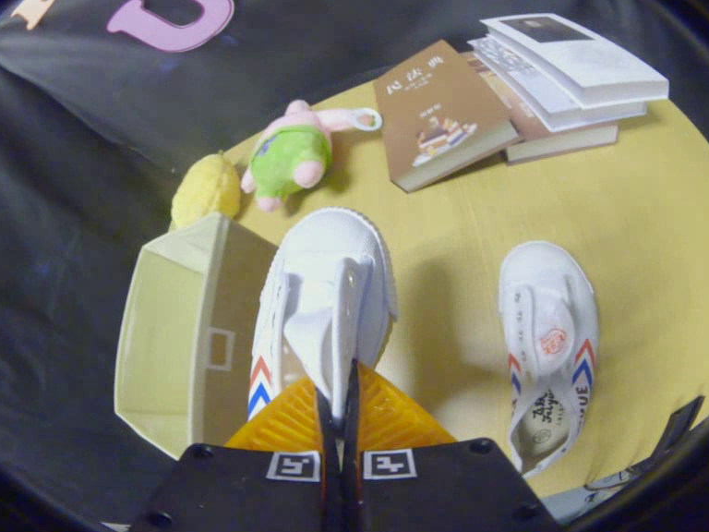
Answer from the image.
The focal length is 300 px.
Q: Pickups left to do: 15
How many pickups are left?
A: 15 pickups
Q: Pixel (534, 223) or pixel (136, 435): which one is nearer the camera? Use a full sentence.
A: Between pixel (534, 223) and pixel (136, 435), the one more in the foreground is pixel (534, 223).
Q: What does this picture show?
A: A gripper holds a white sneaker by its tongue above a light wooden table with another shoe, books, a plush toy and an open box.
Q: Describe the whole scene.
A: A black and orange gripper reaches over a light wooden table, with a white sneaker at its tips and a similar sneaker to the right. Books are stacked at the back, near a pink and green plush toy and a fuzzy yellow object. An open cream box sits on the left, and dark material surrounds the table.
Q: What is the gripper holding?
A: It is holding the tongue of a white sneaker.
